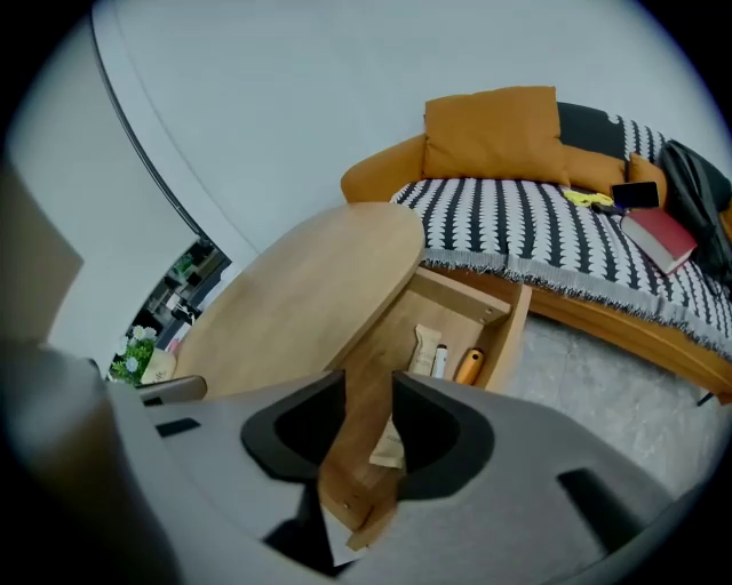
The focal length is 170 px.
The camera sees the open drawer seen at x=511, y=330 at a depth of 16.8 centimeters.
Seen from the camera, of the point at x=471, y=189 and the beige sachet seen at x=426, y=346 the further one is the point at x=471, y=189.
From the lens, the point at x=278, y=359 is about 21.1 centimeters away.
Taking the point at x=339, y=299 as the reference, the point at x=412, y=335 is farther away by 4.3 centimeters.
Between the point at x=335, y=245 and the point at x=374, y=155, the lens is nearest to the point at x=335, y=245.
